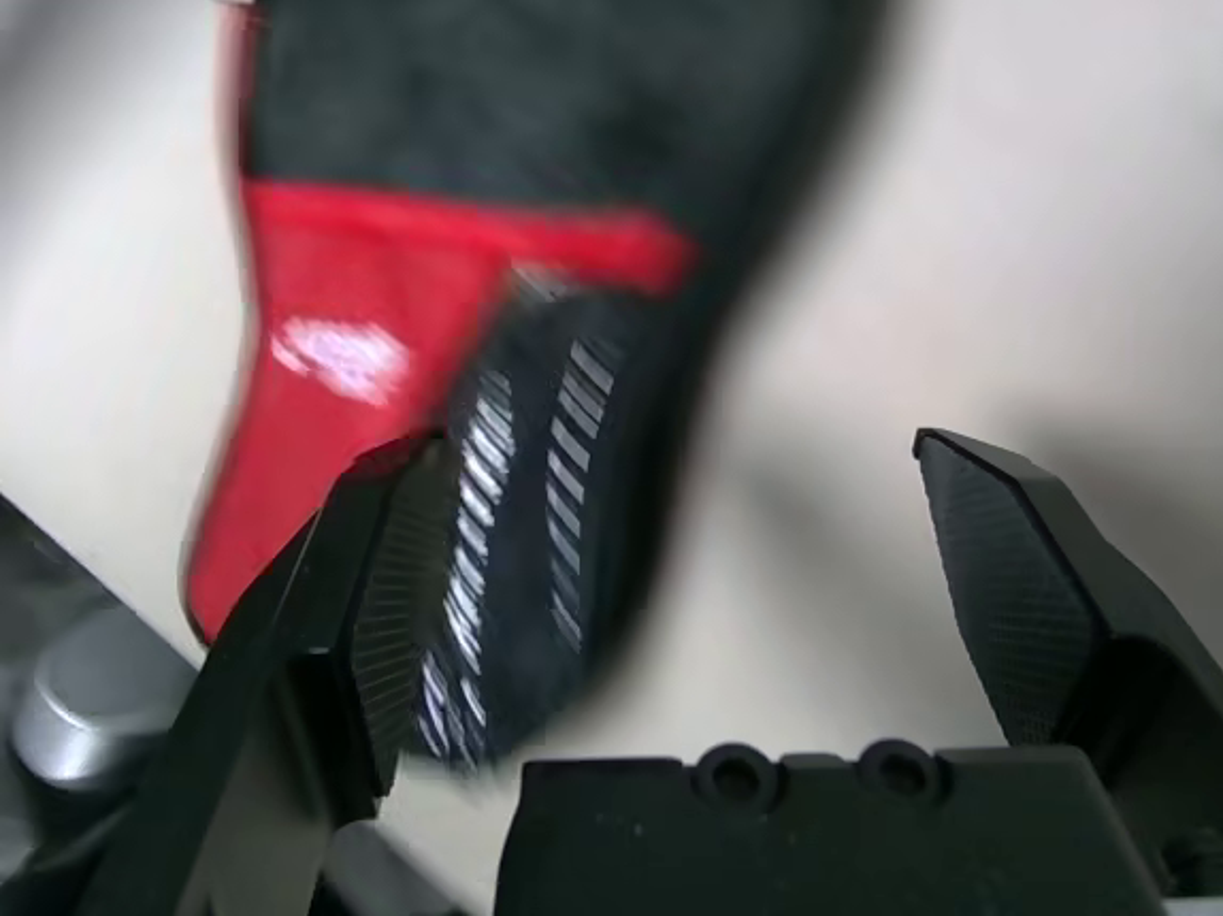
Operator: Hey, how wide's the white logo at 356,361 (centimetres)? Reply in plain English.
Robot: Just about 1.5 cm.
Operator: What distance separates the white logo at 356,361 from the camera (centimetres)? Reply in plain English.
Robot: It's 18.9 cm away.
